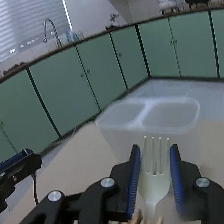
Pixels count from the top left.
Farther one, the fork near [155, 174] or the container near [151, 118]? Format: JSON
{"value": "container"}
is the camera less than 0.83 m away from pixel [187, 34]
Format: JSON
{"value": false}
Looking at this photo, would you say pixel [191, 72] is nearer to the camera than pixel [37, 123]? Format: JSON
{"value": false}
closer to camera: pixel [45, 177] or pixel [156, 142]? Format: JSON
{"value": "pixel [156, 142]"}
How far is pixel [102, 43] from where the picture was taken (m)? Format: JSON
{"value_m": 1.69}
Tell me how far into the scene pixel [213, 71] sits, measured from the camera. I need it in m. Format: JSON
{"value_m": 1.51}
